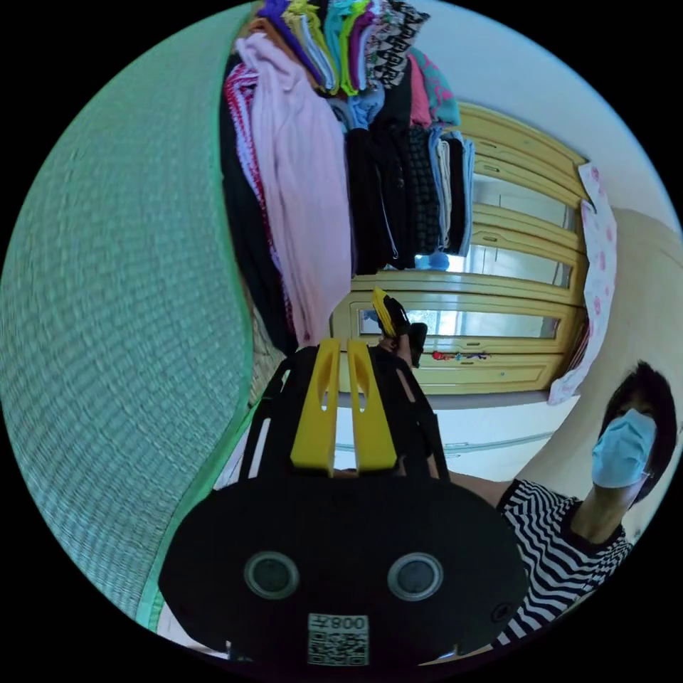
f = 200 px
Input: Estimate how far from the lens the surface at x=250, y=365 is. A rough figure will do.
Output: approximately 10 in
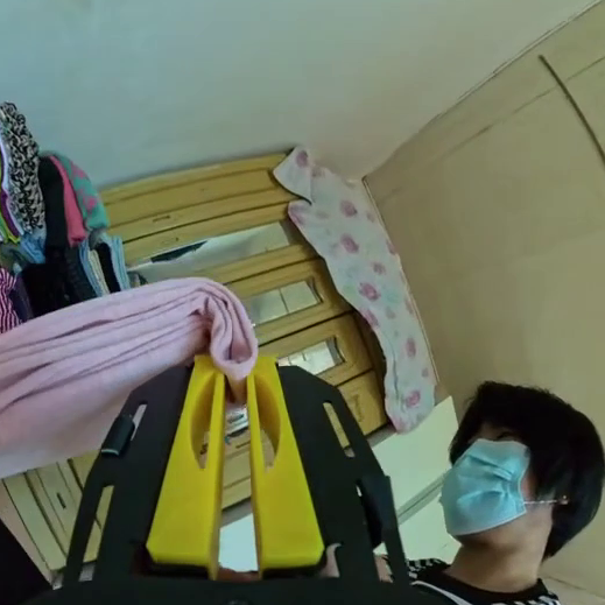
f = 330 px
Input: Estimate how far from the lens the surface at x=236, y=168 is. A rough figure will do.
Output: approximately 78 in
